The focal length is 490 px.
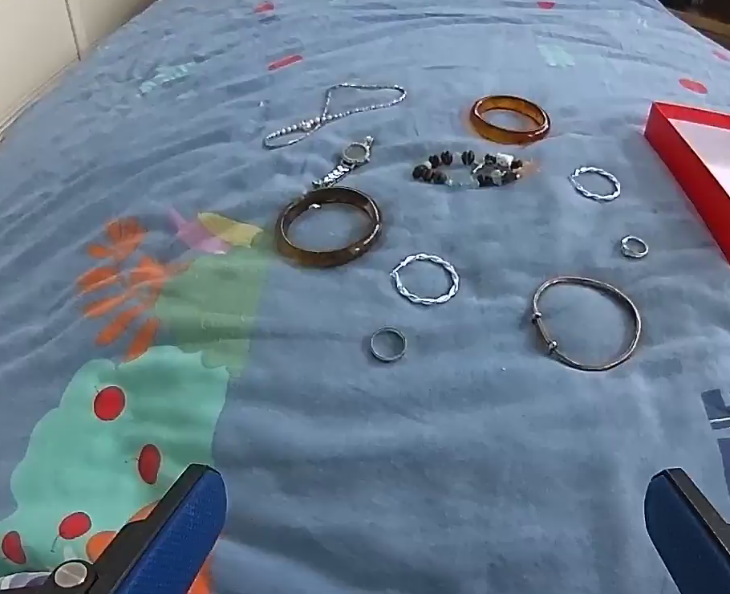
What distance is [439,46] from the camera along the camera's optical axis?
0.59 meters

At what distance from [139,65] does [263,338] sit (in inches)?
25.34

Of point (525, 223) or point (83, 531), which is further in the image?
point (525, 223)

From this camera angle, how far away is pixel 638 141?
39.9 cm

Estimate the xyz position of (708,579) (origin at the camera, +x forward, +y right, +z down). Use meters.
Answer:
(0.062, 0.060, 0.051)

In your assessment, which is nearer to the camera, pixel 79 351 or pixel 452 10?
pixel 79 351

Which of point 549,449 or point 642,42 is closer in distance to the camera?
point 549,449

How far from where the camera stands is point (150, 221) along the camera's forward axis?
1.221 feet

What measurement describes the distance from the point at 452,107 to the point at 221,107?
0.25 m

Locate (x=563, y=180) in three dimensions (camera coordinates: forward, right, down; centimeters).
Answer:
(36.1, 15.4, -9.4)

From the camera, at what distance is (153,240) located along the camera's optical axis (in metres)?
0.36

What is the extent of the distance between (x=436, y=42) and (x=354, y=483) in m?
0.58

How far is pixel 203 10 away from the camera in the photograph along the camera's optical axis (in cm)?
89.4

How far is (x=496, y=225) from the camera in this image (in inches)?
13.14

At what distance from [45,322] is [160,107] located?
317 mm

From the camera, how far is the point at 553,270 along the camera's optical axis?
0.30 metres

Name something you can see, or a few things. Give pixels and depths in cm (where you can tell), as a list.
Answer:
- silver chain necklace [333,115]
- dark brown bangle [329,225]
- beaded bracelet [473,167]
- thin metal bangle [587,323]
- amber bangle [509,119]
- blue bedspread [425,462]: 22.5 cm

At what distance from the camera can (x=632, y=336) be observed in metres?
0.26
